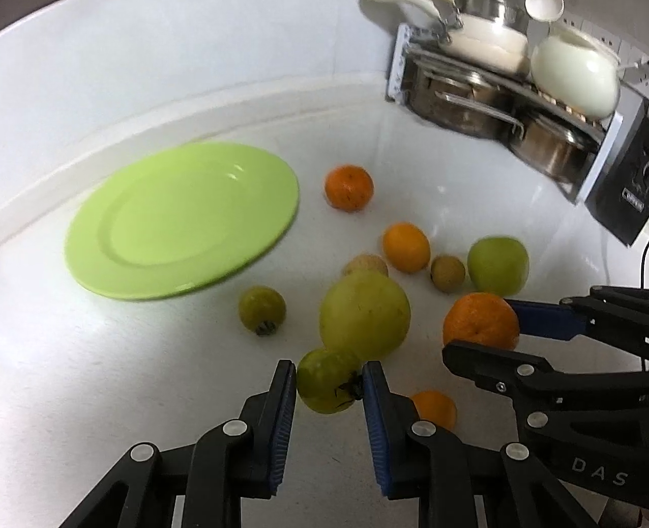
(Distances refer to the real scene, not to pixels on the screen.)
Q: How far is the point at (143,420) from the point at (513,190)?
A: 0.457 meters
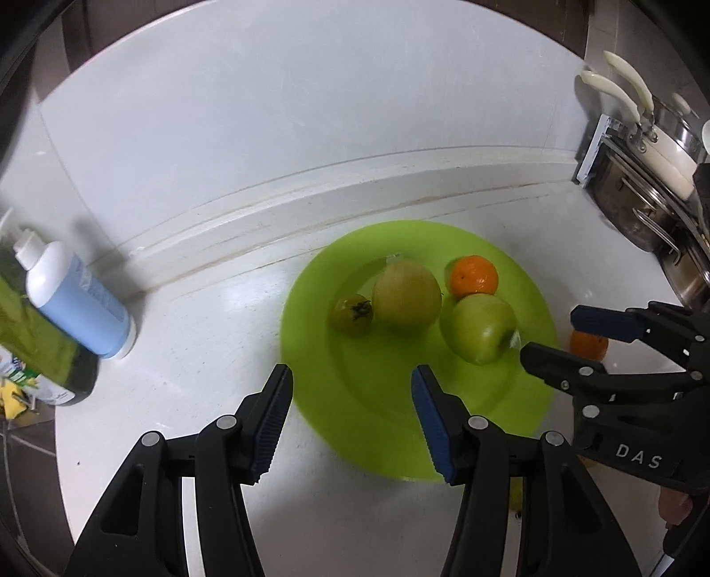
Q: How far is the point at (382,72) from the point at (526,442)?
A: 0.270 meters
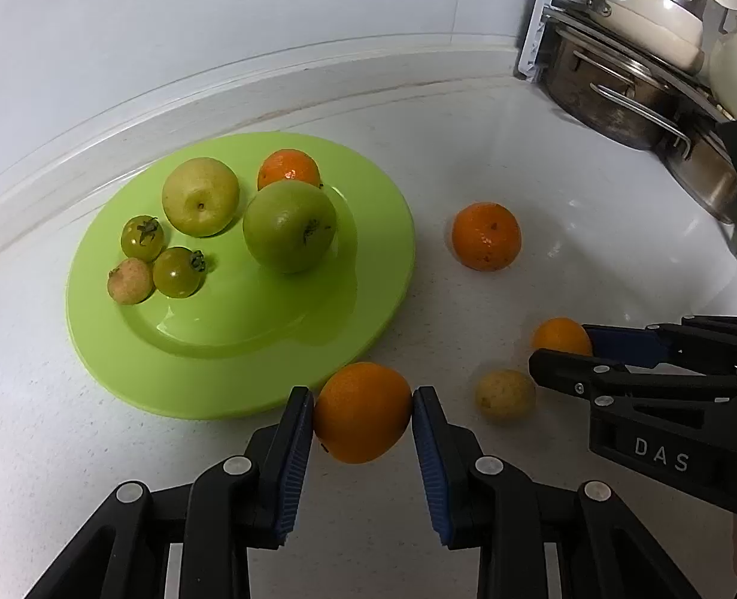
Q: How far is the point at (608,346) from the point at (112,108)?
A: 0.392 meters
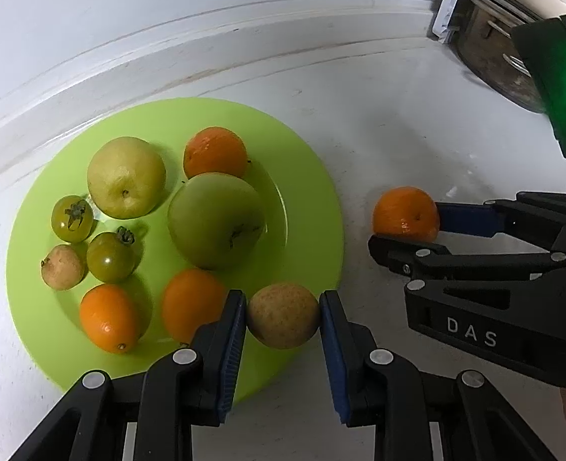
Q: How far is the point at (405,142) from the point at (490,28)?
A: 0.248 meters
